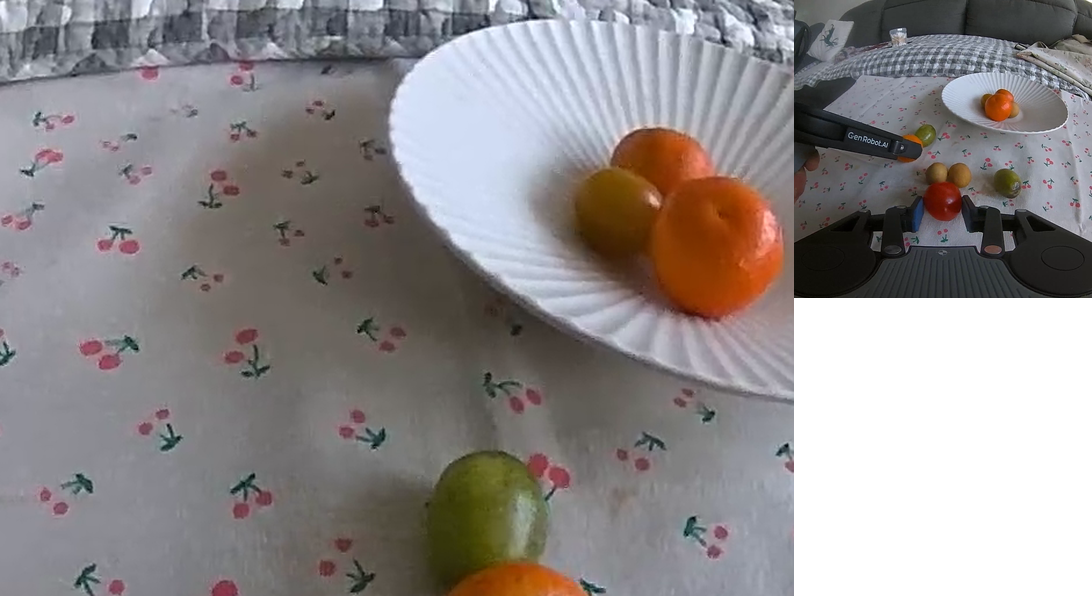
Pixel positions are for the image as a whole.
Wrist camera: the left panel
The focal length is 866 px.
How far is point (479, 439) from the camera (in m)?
0.225
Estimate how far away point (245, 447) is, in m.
0.211
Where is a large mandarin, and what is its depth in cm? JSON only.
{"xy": [717, 246], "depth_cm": 24.3}
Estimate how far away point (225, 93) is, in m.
0.313
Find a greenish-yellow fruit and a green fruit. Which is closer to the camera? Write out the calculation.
Greenish-yellow fruit: at (616, 211), depth ~ 26.7 cm
Green fruit: at (486, 517), depth ~ 18.5 cm
Comparison: 18.5 < 26.7
Closer to the camera: green fruit
